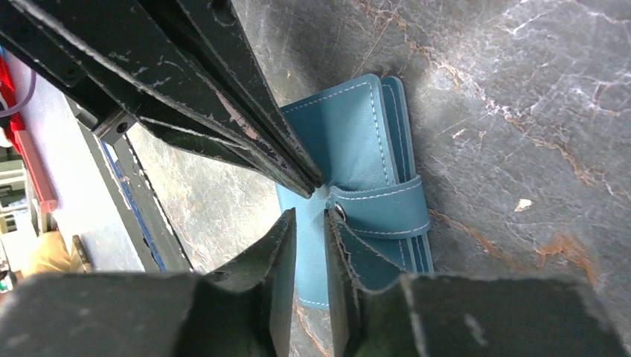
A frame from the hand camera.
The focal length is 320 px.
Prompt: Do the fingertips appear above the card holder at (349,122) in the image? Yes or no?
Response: No.

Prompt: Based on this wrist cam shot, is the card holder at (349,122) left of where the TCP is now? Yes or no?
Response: No

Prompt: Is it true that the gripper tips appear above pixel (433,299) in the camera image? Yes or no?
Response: Yes.

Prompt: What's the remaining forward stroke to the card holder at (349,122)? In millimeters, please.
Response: Around 20 millimeters forward.

